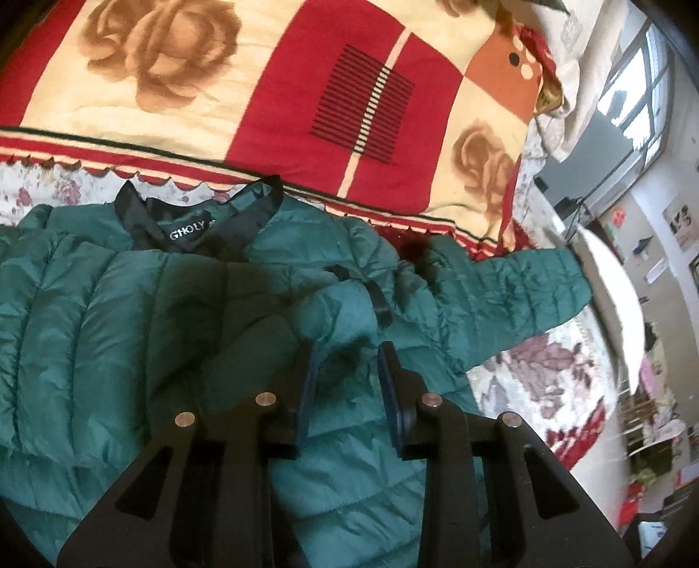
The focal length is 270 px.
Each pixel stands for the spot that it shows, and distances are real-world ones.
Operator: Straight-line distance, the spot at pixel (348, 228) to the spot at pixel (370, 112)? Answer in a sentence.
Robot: distance from the spot at pixel (348, 228) to the spot at pixel (370, 112) is roughly 152 mm
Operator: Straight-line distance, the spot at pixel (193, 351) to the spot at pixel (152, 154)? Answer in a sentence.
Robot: distance from the spot at pixel (193, 351) to the spot at pixel (152, 154) is roughly 201 mm
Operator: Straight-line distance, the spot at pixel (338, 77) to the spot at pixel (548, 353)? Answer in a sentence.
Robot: distance from the spot at pixel (338, 77) to the spot at pixel (548, 353) is roughly 502 mm
